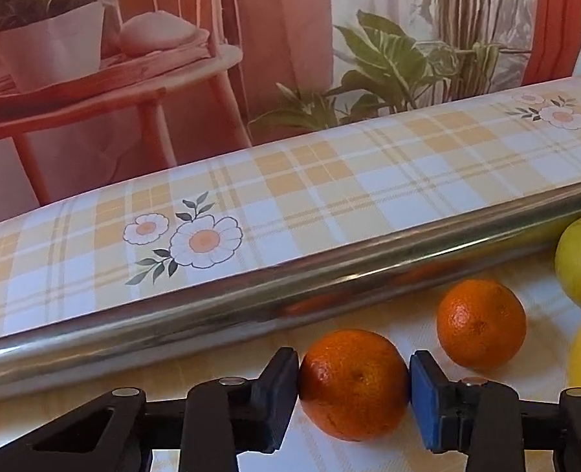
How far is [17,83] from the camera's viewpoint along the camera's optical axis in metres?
0.492

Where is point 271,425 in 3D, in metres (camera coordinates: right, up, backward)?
(-0.005, -0.042, -0.103)

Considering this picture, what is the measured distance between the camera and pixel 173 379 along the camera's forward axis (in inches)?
7.42

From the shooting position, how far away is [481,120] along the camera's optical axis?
315mm

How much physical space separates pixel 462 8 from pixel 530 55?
13.2cm

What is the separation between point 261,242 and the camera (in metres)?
0.244

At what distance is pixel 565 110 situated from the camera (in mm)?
319

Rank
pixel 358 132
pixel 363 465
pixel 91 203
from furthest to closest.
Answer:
pixel 358 132, pixel 91 203, pixel 363 465

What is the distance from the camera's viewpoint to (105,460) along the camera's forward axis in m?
0.070

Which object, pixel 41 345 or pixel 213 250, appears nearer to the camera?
pixel 41 345

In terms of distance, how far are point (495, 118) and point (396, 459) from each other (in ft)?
0.838

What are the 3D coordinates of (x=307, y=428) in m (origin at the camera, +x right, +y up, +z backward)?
(0.005, -0.070, -0.167)

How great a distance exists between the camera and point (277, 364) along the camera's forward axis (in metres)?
0.131

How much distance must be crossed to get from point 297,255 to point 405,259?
0.202ft

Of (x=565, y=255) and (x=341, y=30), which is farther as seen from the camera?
(x=341, y=30)

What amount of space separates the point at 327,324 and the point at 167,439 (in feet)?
0.370

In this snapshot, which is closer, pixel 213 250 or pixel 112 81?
pixel 213 250

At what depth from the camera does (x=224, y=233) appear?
0.253 metres

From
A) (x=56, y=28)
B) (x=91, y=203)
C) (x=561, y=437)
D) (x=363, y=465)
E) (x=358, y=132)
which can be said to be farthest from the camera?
(x=56, y=28)

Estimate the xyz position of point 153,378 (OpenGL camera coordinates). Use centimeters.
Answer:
(-5.8, -5.8, -18.9)

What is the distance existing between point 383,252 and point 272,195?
9.9 centimetres

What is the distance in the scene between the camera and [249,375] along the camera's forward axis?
0.614 ft

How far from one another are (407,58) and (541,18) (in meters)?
0.205
